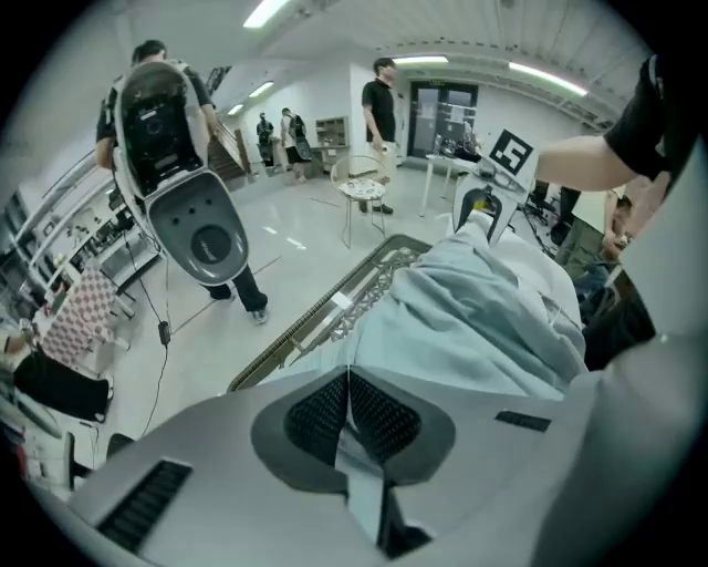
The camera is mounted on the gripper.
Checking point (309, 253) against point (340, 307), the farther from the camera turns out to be point (309, 253).
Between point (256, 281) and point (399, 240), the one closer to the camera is point (399, 240).
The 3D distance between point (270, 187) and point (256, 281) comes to 2.73 m.
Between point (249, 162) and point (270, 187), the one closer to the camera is point (270, 187).
